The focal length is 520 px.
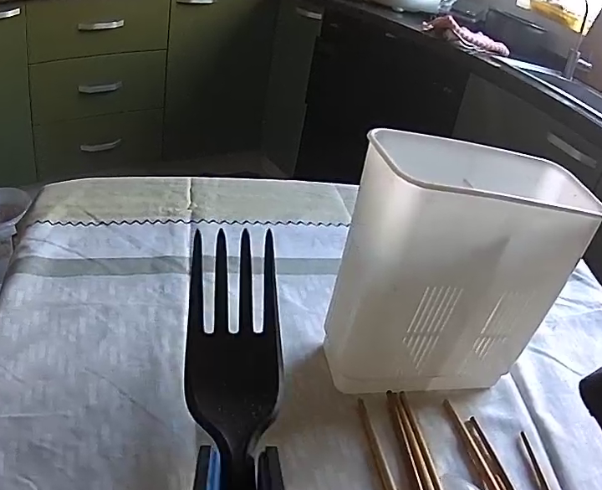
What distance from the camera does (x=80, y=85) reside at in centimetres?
151.6

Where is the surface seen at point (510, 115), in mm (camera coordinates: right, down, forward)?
(468, -301, 1062)

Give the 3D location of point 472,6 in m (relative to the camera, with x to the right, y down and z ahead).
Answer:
(0.593, -0.824, 1.554)

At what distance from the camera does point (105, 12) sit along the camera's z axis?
4.684 feet

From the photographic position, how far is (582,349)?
41.2 centimetres

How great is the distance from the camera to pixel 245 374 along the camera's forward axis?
12.8 centimetres

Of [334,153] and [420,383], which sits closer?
[420,383]

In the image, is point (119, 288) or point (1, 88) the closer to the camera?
point (119, 288)

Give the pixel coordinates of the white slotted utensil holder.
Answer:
[458,265]

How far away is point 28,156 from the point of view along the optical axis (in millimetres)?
1547

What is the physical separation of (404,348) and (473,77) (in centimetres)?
100.6

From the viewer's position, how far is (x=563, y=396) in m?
0.36

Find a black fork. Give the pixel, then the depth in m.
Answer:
[234, 366], 0.129 m

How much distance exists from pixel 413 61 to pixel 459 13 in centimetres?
46.6

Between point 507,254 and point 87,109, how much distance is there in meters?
1.61

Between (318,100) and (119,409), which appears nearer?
(119,409)

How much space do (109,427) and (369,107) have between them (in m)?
1.33

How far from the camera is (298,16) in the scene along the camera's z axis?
5.384 ft

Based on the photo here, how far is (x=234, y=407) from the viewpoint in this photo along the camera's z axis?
4.73 inches

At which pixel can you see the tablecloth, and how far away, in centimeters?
(73, 374), 28.9 centimeters
